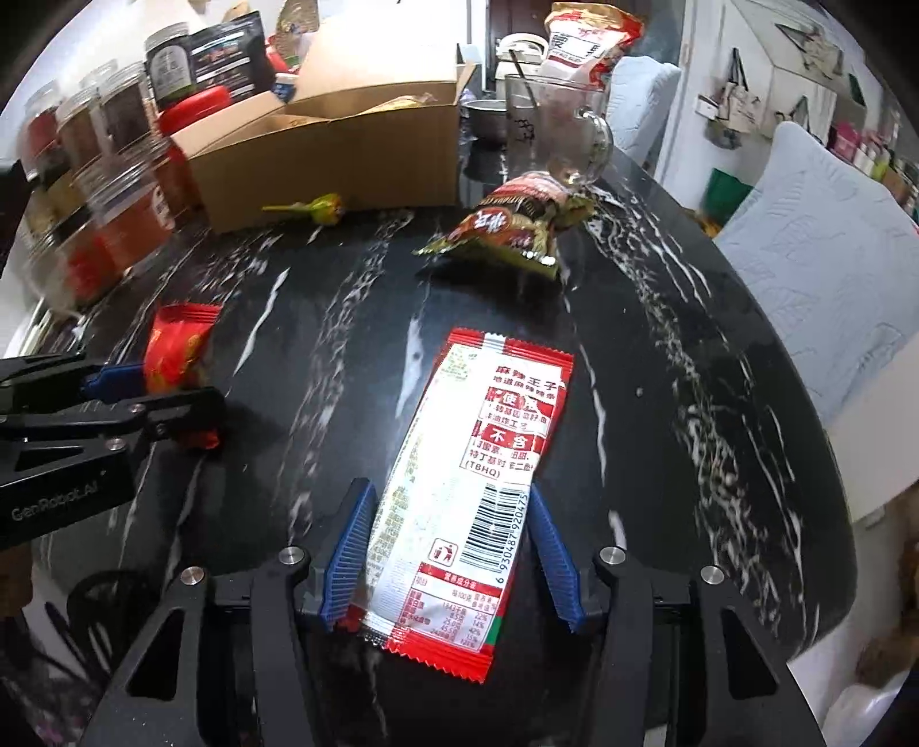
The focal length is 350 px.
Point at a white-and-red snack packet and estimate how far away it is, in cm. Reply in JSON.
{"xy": [448, 527], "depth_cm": 11.1}
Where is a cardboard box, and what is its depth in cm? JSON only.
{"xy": [259, 151], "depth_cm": 19.8}
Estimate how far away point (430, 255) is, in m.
0.217
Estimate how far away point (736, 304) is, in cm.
19.9
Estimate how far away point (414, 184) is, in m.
0.242
